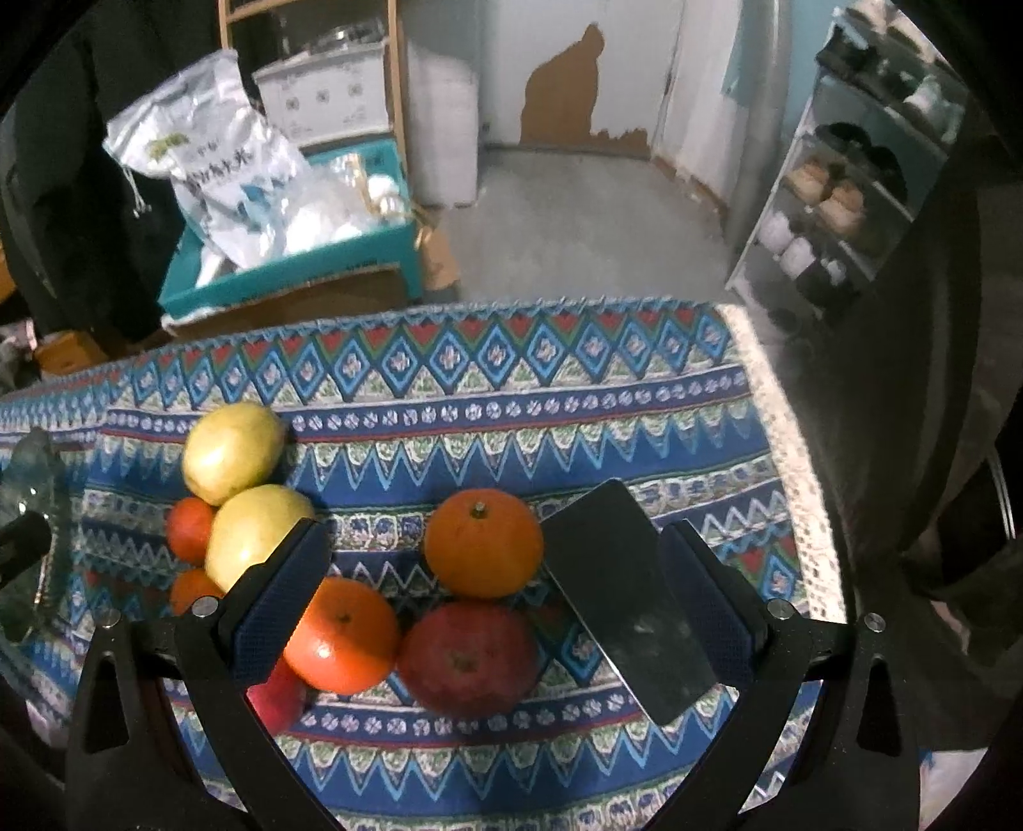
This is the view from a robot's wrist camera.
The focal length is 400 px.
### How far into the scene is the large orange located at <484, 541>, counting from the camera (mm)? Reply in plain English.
186 millimeters from the camera.

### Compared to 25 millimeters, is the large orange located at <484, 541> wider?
yep

